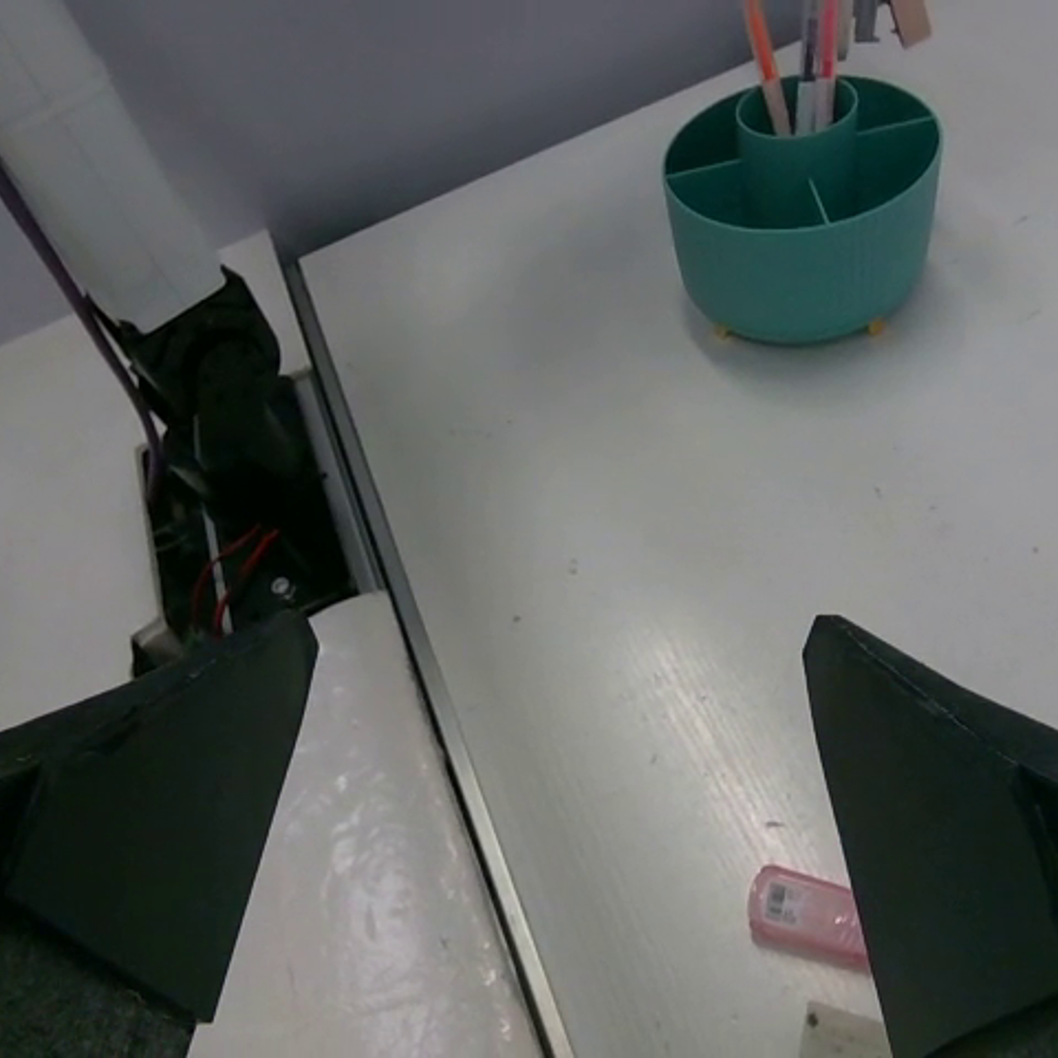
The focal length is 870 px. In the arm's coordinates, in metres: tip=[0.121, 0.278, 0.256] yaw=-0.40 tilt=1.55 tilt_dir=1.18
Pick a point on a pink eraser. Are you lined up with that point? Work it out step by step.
Pink eraser: pixel (801, 913)
Going straight down, the gripper lands at: (715, 952)
Gap right in the image: about 0.034 m
Gap up in the image: about 0.010 m
Image right, in the arm's axes = (cos(yaw), sin(yaw)) = (cos(-0.40), sin(-0.40)) = (0.921, -0.389)
Image up, in the arm's axes = (-sin(yaw), cos(yaw)) = (0.389, 0.921)
Move = gap right * image right + gap up * image up = 0.034 * (0.921, -0.389) + 0.010 * (0.389, 0.921) = (0.035, -0.004) m
Goal = tip + move = (0.121, 0.278) + (0.035, -0.004) = (0.156, 0.274) m
Distance to move = sqrt(0.035^2 + (-0.004)^2) = 0.035 m
Lined up (within 0.02 m)? 0.035 >= 0.02, so no
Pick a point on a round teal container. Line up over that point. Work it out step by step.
Round teal container: pixel (801, 232)
Going straight down, the gripper lands at: (715, 952)
Gap right in the image: about 0.079 m
Gap up in the image: about 0.303 m
Image right, in the arm's axes = (cos(yaw), sin(yaw)) = (cos(-0.40), sin(-0.40)) = (0.921, -0.389)
Image up, in the arm's axes = (-sin(yaw), cos(yaw)) = (0.389, 0.921)
Move = gap right * image right + gap up * image up = 0.079 * (0.921, -0.389) + 0.303 * (0.389, 0.921) = (0.191, 0.248) m
Goal = tip + move = (0.121, 0.278) + (0.191, 0.248) = (0.312, 0.526) m
Distance to move = sqrt(0.191^2 + 0.248^2) = 0.313 m
Lined up already (within 0.02 m)? 0.313 >= 0.02, so no
